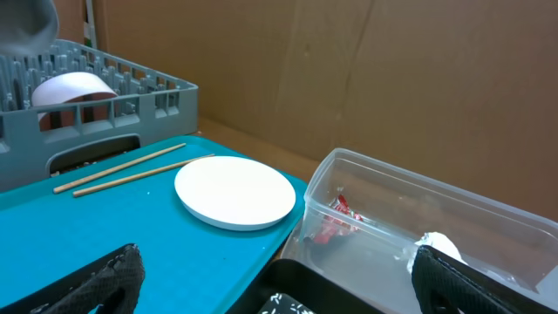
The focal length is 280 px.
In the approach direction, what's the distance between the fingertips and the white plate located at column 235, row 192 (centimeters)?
31 centimeters
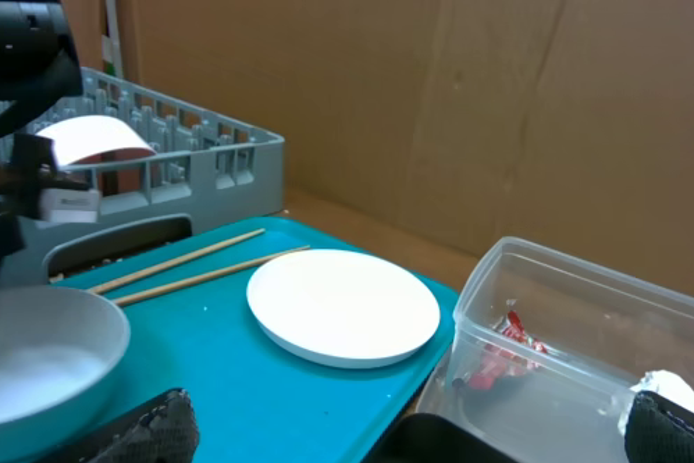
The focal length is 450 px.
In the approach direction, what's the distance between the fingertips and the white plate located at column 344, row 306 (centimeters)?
31 centimeters
